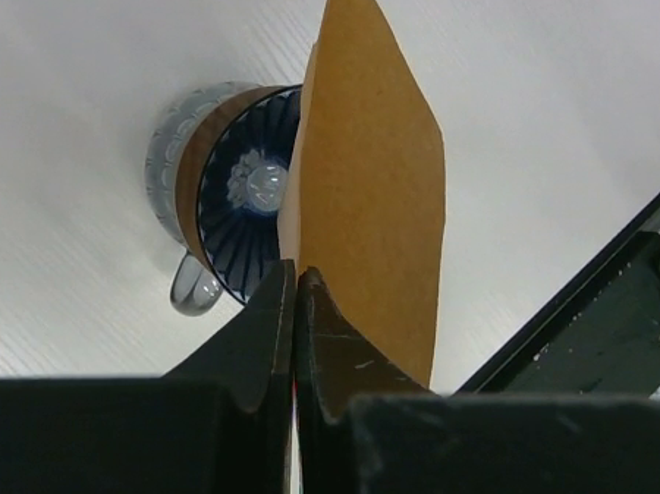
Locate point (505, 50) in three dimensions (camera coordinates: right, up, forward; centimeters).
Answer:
(12.7, 14.3, 41.6)

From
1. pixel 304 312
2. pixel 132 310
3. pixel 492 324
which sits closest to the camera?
pixel 304 312

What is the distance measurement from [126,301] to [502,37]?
31.9cm

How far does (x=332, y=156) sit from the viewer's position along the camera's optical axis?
0.16 metres

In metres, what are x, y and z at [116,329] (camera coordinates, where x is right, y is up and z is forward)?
(-0.135, -0.052, 0.358)

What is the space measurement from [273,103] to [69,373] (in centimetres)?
24.1

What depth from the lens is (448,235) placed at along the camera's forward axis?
1.413 feet

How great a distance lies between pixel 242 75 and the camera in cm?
35.3

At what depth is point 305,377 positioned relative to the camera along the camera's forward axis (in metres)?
0.08

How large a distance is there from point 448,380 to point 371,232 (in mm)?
320

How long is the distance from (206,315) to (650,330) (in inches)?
15.07

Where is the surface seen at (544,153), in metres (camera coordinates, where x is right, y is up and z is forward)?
(0.164, 0.072, 0.446)

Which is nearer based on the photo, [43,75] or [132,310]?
[43,75]

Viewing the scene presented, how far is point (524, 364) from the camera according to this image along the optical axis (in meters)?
0.48

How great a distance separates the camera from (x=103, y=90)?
1.067ft

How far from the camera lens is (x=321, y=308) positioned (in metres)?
0.11

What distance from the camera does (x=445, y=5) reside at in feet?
1.28

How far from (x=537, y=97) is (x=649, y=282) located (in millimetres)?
195

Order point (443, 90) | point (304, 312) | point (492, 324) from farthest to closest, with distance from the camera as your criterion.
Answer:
point (492, 324), point (443, 90), point (304, 312)

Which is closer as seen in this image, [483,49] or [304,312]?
[304,312]

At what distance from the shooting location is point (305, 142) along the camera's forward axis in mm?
153

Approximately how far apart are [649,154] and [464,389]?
245mm

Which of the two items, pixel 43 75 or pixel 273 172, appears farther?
pixel 43 75
